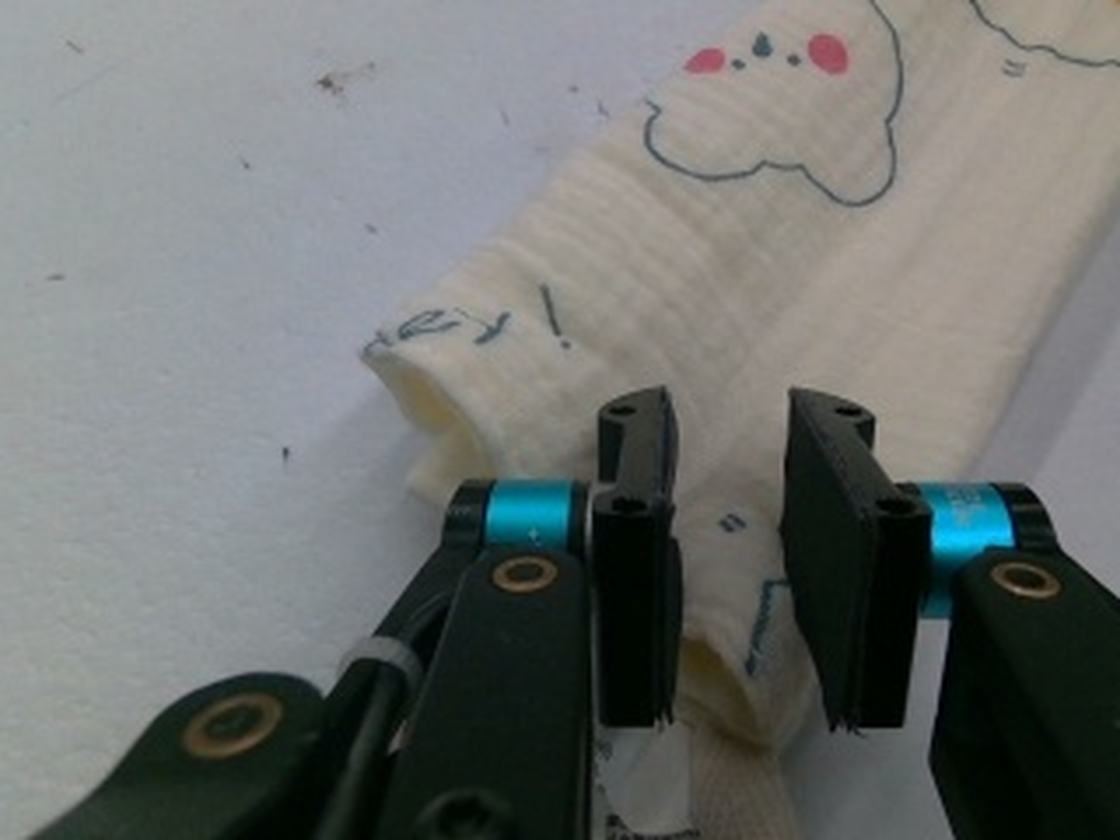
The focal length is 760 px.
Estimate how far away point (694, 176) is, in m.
0.118
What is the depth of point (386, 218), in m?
0.144
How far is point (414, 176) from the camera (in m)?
0.150
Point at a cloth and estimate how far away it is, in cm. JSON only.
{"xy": [817, 229], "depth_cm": 12.9}
